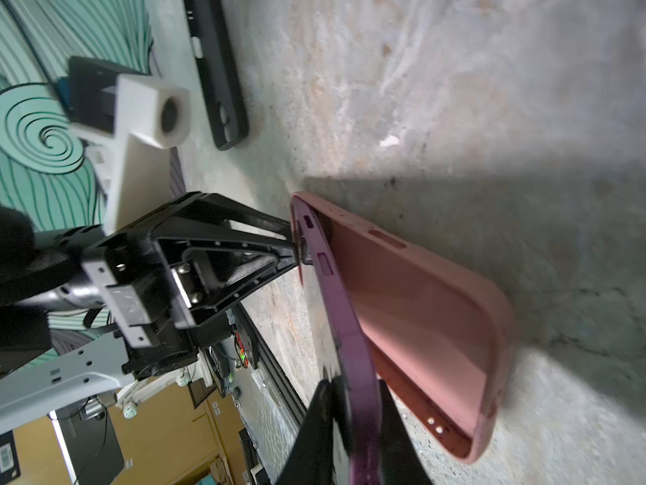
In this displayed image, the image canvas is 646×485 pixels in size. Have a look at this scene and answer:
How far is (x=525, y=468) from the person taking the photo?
99 mm

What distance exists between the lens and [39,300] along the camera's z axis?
20.8 centimetres

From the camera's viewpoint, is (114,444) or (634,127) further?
(114,444)

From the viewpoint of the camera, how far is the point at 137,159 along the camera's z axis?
0.565 ft

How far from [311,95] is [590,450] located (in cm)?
18.5

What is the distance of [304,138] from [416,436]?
17.9 centimetres

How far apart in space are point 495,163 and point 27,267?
0.884 feet

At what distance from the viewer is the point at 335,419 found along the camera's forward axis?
8.0 centimetres

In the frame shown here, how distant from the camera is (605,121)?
58 millimetres

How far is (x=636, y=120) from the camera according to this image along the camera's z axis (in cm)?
5.4

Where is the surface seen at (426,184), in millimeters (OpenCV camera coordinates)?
(42, -22, 106)

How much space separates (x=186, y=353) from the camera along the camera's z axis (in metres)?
0.435

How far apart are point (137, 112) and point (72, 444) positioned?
3.397 feet

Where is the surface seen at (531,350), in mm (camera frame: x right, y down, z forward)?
(71, 34, 86)

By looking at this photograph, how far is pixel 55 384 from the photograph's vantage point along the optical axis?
1.183 ft

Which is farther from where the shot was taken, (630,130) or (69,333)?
(69,333)

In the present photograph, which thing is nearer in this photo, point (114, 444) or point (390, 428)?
point (390, 428)
